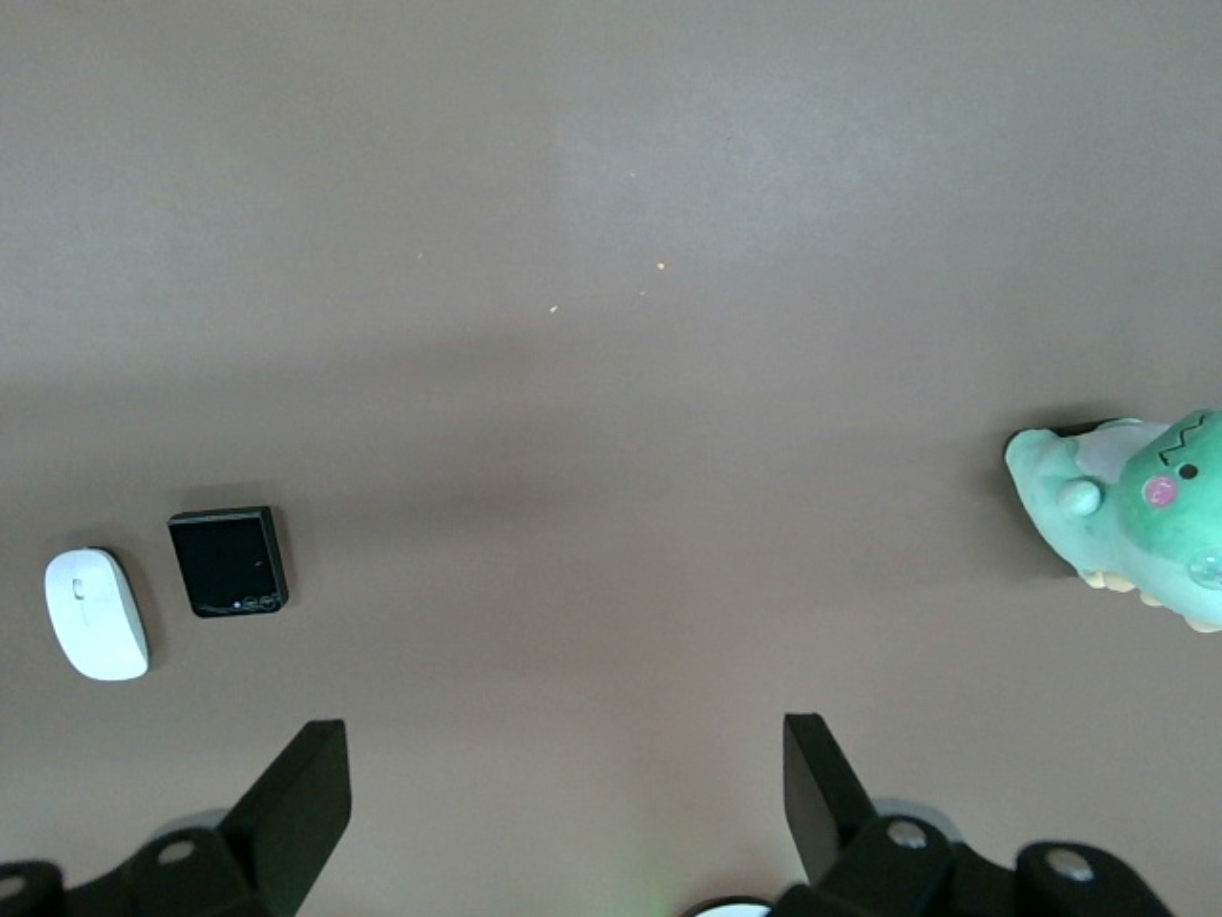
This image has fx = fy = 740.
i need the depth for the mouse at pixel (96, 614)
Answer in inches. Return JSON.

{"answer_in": 22}

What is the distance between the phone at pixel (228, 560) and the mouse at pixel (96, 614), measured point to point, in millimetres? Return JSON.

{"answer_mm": 109}

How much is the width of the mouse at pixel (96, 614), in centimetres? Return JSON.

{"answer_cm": 6}

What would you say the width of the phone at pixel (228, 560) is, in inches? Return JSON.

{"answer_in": 3}

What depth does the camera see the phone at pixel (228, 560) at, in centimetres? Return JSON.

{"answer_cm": 55}

